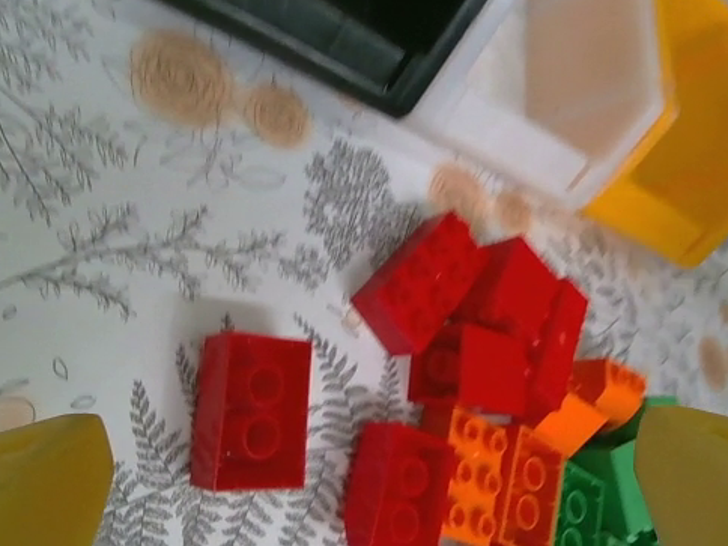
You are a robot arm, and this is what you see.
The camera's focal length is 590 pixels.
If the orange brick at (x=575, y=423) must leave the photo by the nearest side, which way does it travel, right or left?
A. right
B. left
A. right
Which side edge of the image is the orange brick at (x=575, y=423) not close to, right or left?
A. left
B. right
A. left
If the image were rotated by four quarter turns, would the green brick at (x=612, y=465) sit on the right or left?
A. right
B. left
A. right
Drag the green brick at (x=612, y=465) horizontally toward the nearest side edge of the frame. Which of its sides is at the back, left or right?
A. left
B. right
A. left
